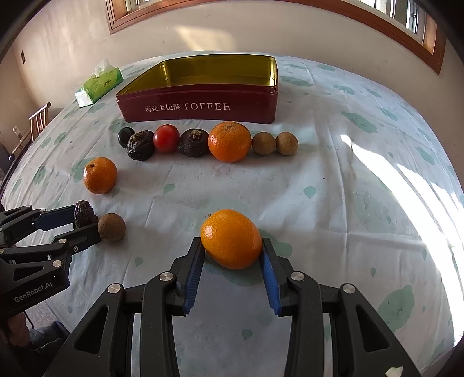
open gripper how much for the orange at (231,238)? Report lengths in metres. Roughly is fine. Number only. 0.04
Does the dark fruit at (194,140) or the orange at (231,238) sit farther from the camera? dark fruit
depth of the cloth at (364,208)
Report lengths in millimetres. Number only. 137
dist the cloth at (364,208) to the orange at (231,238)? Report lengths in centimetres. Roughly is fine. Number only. 14
